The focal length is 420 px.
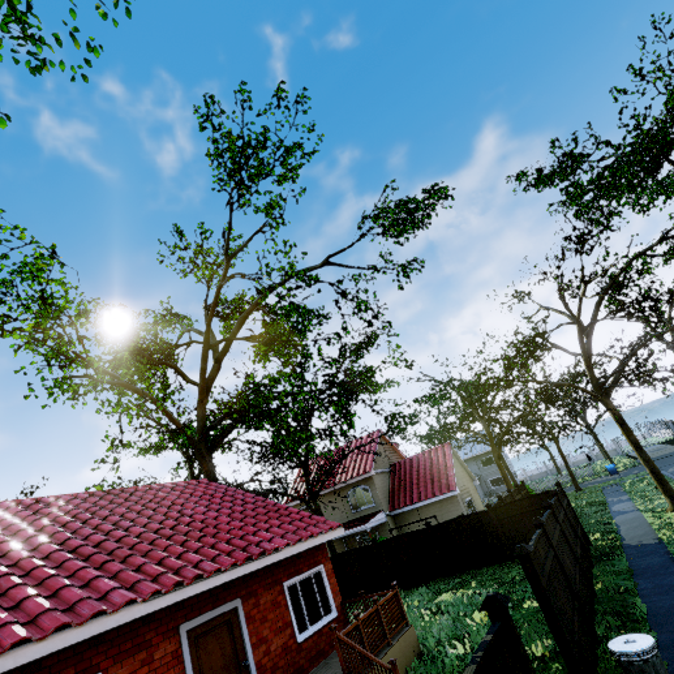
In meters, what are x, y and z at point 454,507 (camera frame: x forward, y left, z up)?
(28.31, -7.90, -11.71)

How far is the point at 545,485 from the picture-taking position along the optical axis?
48.4 metres

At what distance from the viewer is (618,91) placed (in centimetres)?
2830

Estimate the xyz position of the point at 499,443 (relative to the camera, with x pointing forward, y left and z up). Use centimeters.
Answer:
(3243, -1245, -834)

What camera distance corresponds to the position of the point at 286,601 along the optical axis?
1046 centimetres

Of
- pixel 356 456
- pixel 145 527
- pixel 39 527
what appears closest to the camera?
pixel 39 527

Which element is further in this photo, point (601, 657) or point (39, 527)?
point (39, 527)

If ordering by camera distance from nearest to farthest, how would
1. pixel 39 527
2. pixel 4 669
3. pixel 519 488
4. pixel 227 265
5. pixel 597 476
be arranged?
pixel 4 669 < pixel 39 527 < pixel 227 265 < pixel 519 488 < pixel 597 476

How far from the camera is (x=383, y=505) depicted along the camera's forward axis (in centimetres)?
2984

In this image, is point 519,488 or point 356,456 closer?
point 519,488

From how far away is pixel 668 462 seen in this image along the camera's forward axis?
3668cm

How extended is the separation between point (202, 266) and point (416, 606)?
69.0 feet

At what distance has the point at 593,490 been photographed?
32.9 metres

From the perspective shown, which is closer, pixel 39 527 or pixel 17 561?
pixel 17 561

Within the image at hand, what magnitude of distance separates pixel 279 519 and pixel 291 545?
194cm

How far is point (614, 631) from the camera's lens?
9.10 meters

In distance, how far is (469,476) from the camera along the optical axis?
33610 millimetres

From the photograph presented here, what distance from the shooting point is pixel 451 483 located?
28614mm

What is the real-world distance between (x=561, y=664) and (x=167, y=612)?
7985mm

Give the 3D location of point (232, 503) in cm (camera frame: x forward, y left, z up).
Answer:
(1351, 351, -560)

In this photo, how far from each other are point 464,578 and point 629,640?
38.9 ft

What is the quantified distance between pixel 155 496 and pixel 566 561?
11.9 meters

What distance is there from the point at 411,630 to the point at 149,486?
374 inches
